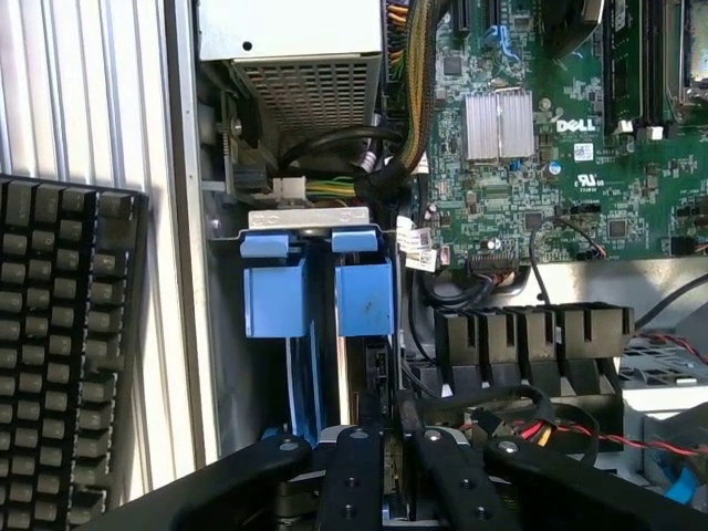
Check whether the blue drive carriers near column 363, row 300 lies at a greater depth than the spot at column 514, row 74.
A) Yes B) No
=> B) No
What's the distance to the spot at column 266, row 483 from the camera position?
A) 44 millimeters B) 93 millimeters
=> B) 93 millimeters
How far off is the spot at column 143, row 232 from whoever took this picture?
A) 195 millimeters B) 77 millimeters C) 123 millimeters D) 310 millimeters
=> D) 310 millimeters
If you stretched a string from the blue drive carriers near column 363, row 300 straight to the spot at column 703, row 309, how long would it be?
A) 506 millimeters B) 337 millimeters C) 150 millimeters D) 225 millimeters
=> D) 225 millimeters
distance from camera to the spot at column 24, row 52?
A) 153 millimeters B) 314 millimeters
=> B) 314 millimeters
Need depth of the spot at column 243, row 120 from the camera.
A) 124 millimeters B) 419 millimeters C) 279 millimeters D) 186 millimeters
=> D) 186 millimeters
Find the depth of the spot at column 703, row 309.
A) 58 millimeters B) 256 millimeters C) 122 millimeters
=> B) 256 millimeters
